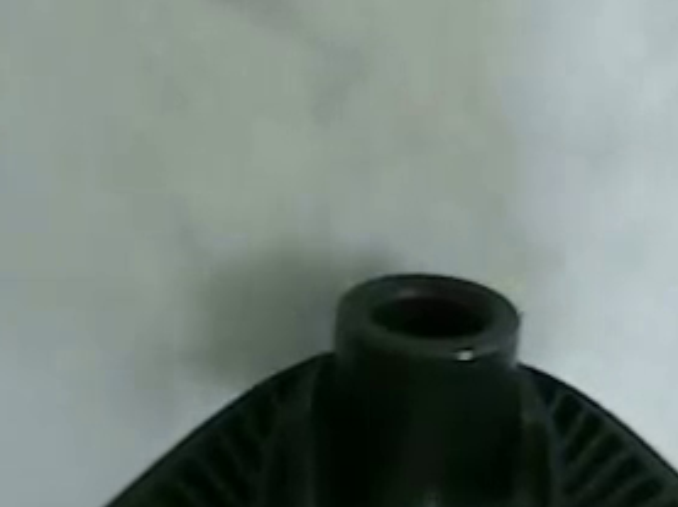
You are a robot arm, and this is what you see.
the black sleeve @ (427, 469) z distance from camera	117 millimetres
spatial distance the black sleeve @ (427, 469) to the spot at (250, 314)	30 millimetres
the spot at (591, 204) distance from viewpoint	130 millimetres
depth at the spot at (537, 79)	127 millimetres
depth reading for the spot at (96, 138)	129 millimetres
